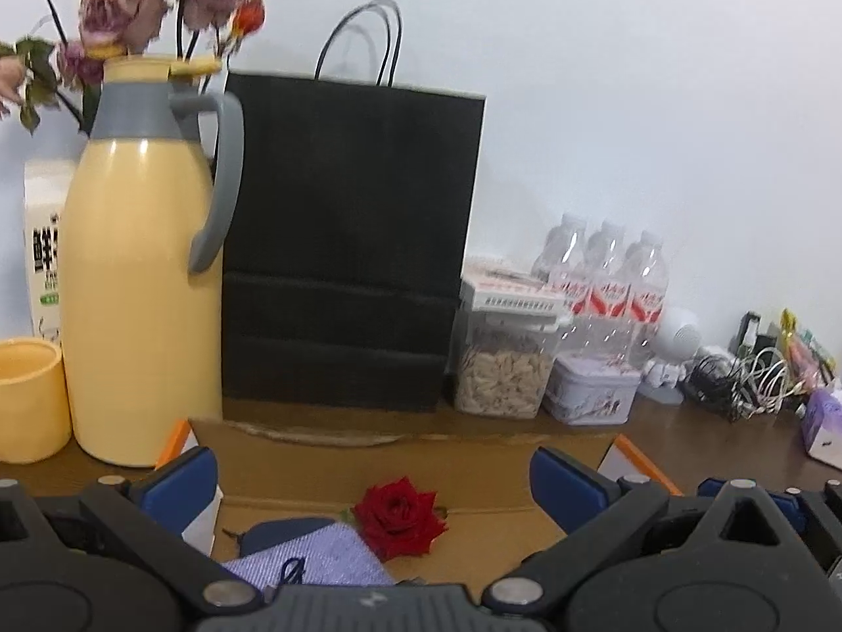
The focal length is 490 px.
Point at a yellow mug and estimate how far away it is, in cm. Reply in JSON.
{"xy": [10, 400], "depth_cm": 29.9}
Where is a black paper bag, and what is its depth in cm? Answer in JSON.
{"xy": [351, 245], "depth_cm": 46.7}
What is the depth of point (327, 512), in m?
0.337
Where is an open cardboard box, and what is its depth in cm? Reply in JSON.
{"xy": [411, 456], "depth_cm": 33.3}
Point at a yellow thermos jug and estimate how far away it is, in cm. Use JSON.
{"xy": [141, 285], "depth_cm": 31.4}
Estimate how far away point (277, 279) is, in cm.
47.1
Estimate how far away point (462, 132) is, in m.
0.430
